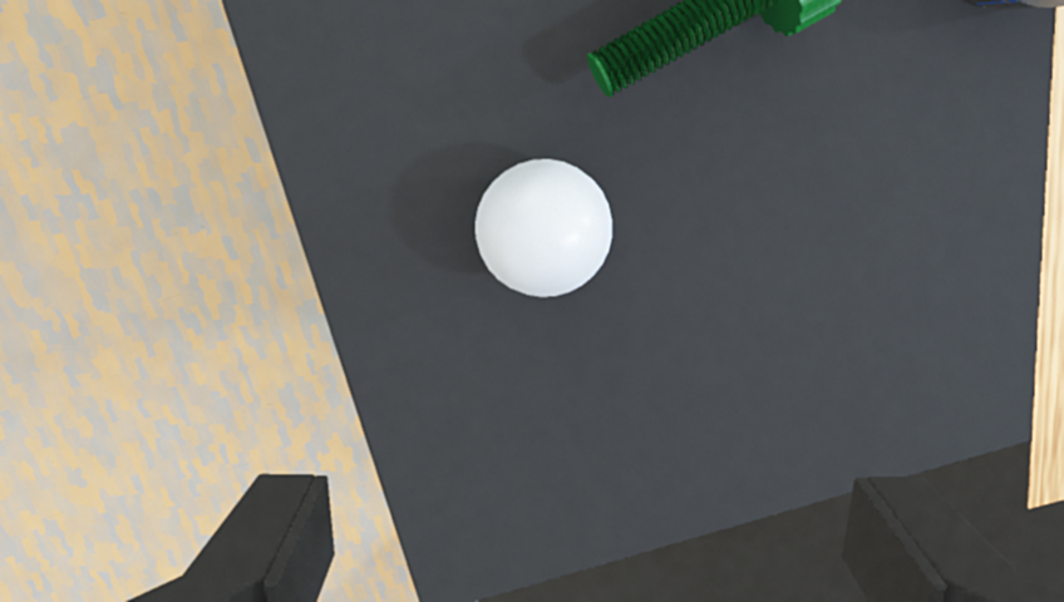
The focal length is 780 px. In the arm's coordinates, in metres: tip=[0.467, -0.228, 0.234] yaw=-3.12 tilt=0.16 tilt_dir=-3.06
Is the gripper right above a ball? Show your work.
Ball: at (543, 227)
Going straight down, the gripper lands at: (469, 217)
Offset right in the image ≈ 0.023 m
Offset up in the image ≈ 0.008 m
Image right, in the arm's axes = (cos(yaw), sin(yaw)) = (cos(-3.12), sin(-3.12)) = (-1.000, -0.022)
Image up, in the arm's axes = (-sin(yaw), cos(yaw)) = (0.022, -1.000)
Move = offset right × image right + offset up × image up = 0.023 × (-1.000, -0.022) + 0.008 × (0.022, -1.000) = (-0.023, -0.009) m
Goal = tip + move = (0.467, -0.228) + (-0.023, -0.009) = (0.444, -0.237) m
Length of the move = √((-0.023)² + (-0.009)²) = 0.025 m
Lined up (within 0.02 m)? 0.025 ≥ 0.02, so no
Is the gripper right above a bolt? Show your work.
Bolt: at (690, 33)
Going straight down, the gripper lands at: (469, 217)
Offset right in the image ≈ 0.086 m
Offset up in the image ≈ 0.077 m
Image right, in the arm's axes = (cos(yaw), sin(yaw)) = (cos(-3.12), sin(-3.12)) = (-1.000, -0.022)
Image up, in the arm's axes = (-sin(yaw), cos(yaw)) = (0.022, -1.000)
Move = offset right × image right + offset up × image up = 0.086 × (-1.000, -0.022) + 0.077 × (0.022, -1.000) = (-0.084, -0.079) m
Goal = tip + move = (0.467, -0.228) + (-0.084, -0.079) = (0.383, -0.307) m
Length of the move = √((-0.084)² + (-0.079)²) = 0.115 m
Lined up (within 0.02 m)? 0.115 ≥ 0.02, so no
